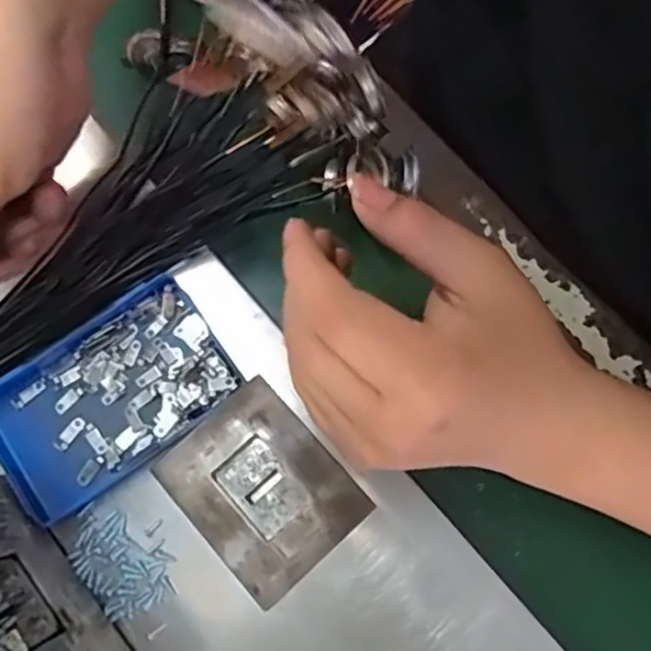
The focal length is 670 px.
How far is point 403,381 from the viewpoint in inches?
8.44

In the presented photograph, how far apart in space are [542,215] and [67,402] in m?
0.268

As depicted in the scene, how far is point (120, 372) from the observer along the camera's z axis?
32.7cm

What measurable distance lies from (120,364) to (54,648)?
128 millimetres

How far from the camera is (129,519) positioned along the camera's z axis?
315mm

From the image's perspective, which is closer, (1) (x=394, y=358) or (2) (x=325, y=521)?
(1) (x=394, y=358)

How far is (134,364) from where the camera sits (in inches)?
12.90

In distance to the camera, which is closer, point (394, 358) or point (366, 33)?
point (394, 358)

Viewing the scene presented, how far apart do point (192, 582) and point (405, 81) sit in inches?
11.13

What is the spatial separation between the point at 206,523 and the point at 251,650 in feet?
0.219

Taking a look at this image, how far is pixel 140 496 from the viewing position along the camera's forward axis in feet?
1.043

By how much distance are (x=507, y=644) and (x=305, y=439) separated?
130mm

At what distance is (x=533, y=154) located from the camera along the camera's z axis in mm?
359

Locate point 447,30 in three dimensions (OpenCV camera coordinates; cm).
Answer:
(6.3, -15.3, 34.6)

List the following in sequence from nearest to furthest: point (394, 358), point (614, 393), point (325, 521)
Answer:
point (394, 358), point (614, 393), point (325, 521)

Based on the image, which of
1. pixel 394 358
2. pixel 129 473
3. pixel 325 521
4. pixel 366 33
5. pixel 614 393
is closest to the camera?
pixel 394 358

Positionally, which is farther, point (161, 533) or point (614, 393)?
point (161, 533)

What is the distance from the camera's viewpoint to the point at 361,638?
307 mm

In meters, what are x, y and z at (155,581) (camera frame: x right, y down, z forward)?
(-0.078, 0.117, 0.308)

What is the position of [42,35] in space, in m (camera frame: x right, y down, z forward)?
(-0.109, -0.112, 0.256)

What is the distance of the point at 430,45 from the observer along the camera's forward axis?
354 millimetres

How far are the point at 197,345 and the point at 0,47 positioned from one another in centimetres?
15.1

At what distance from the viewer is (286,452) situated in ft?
0.974
